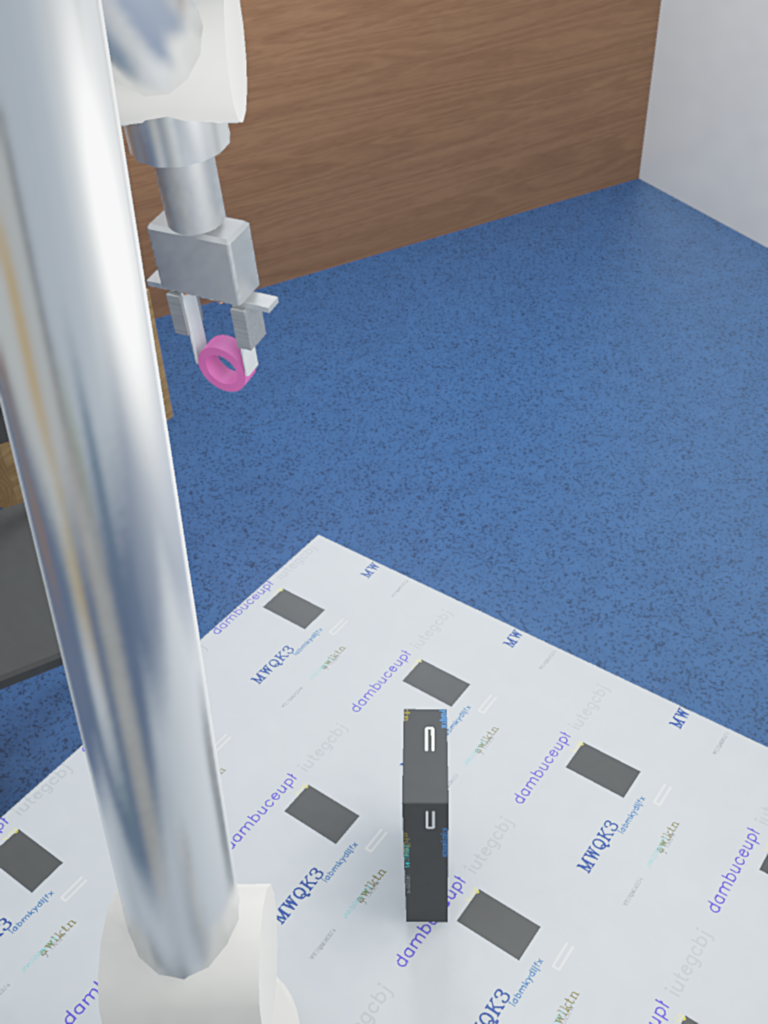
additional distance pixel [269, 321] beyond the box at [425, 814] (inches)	100.5
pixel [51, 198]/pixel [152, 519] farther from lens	pixel [152, 519]
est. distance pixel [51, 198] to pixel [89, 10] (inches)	3.0
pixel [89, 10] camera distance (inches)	17.2
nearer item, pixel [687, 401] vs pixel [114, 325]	pixel [114, 325]
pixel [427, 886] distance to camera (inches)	36.0
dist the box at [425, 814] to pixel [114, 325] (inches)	19.8
